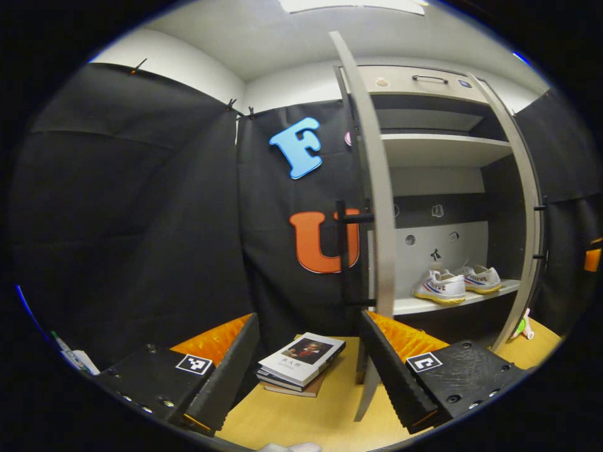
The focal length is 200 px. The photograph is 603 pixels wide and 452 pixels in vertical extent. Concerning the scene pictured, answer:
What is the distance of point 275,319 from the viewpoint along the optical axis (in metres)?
0.918

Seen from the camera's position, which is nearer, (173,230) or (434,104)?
(434,104)

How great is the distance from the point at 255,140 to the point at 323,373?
1179 millimetres

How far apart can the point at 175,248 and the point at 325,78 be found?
175.1cm

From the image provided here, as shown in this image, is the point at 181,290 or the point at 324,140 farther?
the point at 324,140

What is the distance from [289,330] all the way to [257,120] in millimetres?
1291

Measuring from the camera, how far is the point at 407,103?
385mm

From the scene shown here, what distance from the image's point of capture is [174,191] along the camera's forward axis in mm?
622

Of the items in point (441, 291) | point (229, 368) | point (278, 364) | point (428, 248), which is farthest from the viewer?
point (428, 248)

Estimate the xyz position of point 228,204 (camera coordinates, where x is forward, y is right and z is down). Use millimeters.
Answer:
(851, -325, -110)

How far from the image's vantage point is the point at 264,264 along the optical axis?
921 mm

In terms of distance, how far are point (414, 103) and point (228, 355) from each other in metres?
0.644

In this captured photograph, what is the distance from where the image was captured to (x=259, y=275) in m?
0.939

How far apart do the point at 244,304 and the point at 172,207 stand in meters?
0.570

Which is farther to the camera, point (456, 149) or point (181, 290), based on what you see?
point (181, 290)

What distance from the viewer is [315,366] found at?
42.5cm

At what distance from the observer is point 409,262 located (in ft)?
1.946

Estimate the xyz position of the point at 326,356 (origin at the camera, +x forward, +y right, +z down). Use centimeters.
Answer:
(47.6, 6.7, 44.3)

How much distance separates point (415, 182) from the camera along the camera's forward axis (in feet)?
1.921

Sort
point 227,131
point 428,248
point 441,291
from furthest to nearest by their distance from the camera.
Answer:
1. point 227,131
2. point 428,248
3. point 441,291

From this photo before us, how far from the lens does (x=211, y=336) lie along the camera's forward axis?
0.097 metres

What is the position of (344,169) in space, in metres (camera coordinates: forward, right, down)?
(0.852, 0.190, -0.287)

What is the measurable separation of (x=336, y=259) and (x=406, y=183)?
468 millimetres
